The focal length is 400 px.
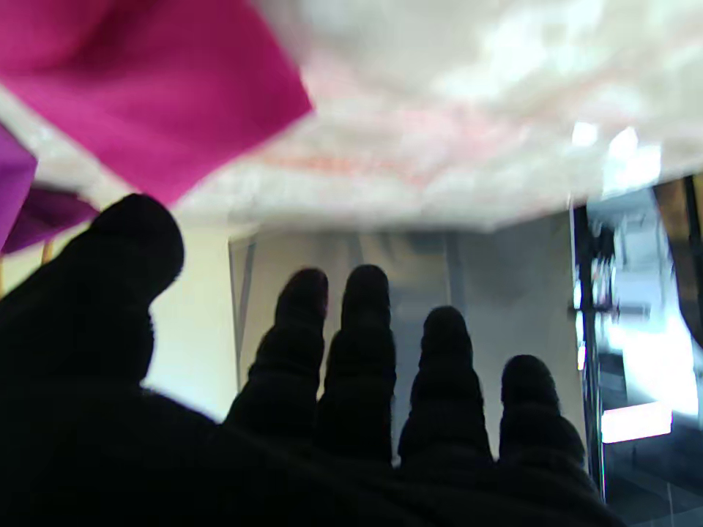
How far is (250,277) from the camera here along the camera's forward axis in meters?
0.58

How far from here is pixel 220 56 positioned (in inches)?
5.44

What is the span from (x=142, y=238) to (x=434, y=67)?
5.41 inches

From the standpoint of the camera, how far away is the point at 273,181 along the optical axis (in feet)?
1.08

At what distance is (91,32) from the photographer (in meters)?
0.12

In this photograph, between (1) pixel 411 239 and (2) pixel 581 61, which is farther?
(1) pixel 411 239

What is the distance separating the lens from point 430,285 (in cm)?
62.0

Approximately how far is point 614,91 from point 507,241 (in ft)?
1.50

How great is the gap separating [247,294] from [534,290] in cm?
44.2

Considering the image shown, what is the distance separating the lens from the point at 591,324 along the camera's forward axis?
0.64 m

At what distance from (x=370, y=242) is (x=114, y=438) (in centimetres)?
57.2

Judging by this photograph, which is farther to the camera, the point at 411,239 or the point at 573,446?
the point at 411,239

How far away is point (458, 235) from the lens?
631 mm

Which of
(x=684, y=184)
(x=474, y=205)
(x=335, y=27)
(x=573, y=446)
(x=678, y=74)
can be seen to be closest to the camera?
(x=573, y=446)

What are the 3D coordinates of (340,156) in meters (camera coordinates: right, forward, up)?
(-0.007, 0.270, 0.073)

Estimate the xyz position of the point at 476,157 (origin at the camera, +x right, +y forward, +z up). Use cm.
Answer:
(8.6, 28.0, 7.4)

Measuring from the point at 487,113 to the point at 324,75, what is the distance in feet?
0.30

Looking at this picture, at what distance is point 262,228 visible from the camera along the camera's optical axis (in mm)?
581

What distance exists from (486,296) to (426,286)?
0.10 metres

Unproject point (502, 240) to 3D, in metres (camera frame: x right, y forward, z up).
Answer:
(0.235, 0.631, 0.036)

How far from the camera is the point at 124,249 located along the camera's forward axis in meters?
0.07

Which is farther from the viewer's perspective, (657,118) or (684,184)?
(684,184)

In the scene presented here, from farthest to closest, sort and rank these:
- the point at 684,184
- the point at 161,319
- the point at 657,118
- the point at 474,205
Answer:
the point at 684,184 > the point at 161,319 > the point at 474,205 > the point at 657,118
